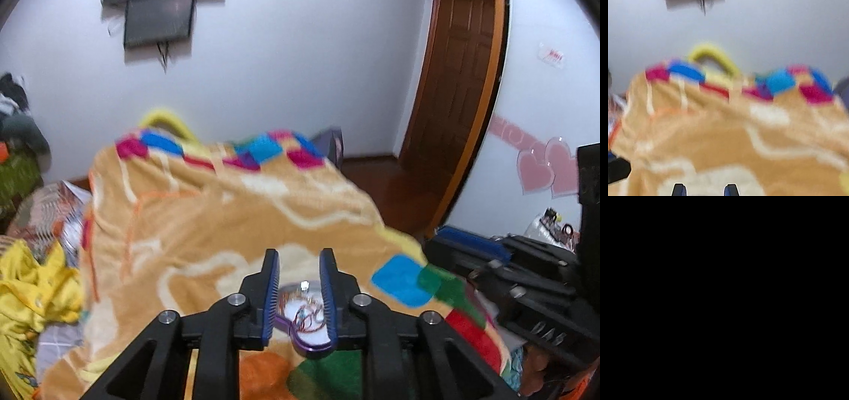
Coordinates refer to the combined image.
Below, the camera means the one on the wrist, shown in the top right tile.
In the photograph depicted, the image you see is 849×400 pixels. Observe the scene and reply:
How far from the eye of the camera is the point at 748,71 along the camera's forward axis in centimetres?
153.4

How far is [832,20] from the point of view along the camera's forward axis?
4.157 ft

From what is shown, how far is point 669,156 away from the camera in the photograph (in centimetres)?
37.0

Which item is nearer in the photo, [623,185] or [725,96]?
[623,185]

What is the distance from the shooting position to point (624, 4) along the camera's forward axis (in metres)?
1.362

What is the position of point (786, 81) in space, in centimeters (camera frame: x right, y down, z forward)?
(21.0, -6.4, 73.8)

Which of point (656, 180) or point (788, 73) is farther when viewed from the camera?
point (788, 73)

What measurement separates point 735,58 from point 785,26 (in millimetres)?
434

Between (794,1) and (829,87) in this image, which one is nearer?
(829,87)

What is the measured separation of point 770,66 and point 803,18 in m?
0.440

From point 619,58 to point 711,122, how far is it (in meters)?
1.507

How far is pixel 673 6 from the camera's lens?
1.358 m

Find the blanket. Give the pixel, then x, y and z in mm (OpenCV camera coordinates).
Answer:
(776, 146), at (89, 87, 370)

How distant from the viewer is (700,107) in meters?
0.615

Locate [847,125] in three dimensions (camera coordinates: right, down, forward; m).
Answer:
(0.357, 0.064, 0.540)

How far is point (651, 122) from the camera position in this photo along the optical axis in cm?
58.6

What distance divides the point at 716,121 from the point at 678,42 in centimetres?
120.2

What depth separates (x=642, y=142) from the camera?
51.8 centimetres
